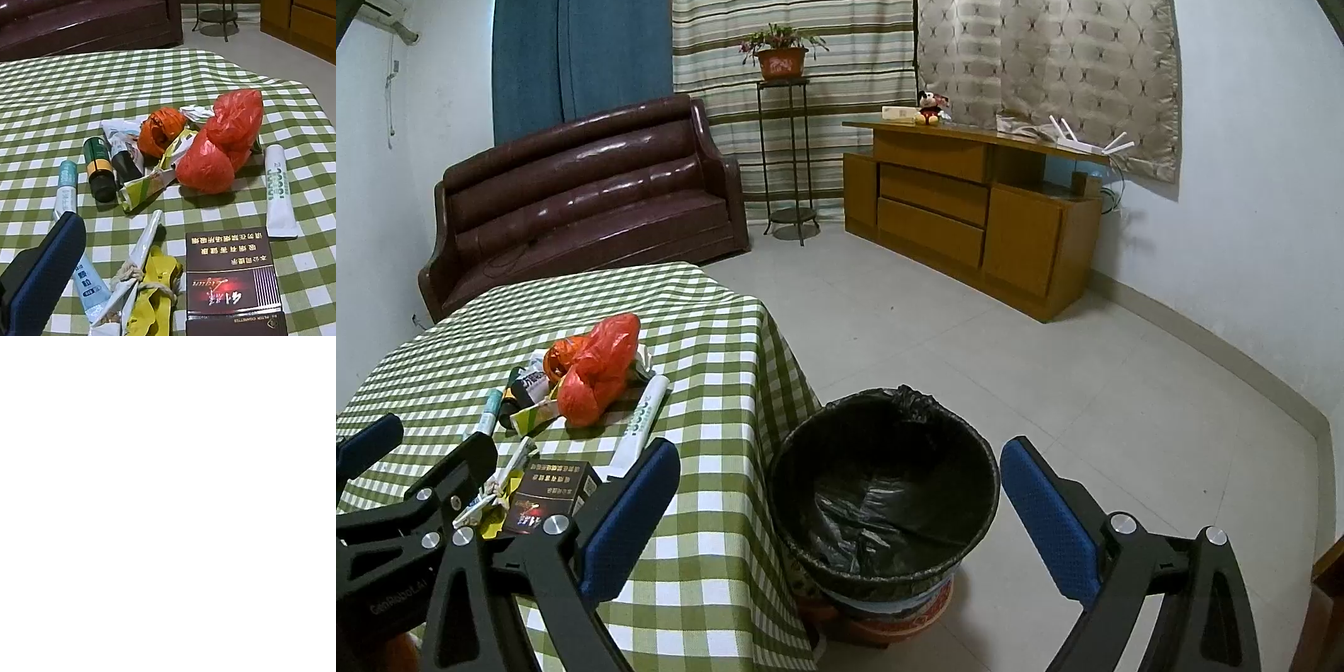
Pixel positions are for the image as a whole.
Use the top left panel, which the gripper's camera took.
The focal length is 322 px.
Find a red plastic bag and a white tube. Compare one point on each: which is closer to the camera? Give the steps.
Red plastic bag: pixel (220, 151), depth ≈ 20.0 cm
White tube: pixel (280, 193), depth ≈ 22.2 cm
Comparison: 20.0 < 22.2
Closer to the camera: red plastic bag
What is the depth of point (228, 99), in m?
0.212
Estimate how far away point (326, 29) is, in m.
1.618
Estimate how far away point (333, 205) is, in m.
0.218
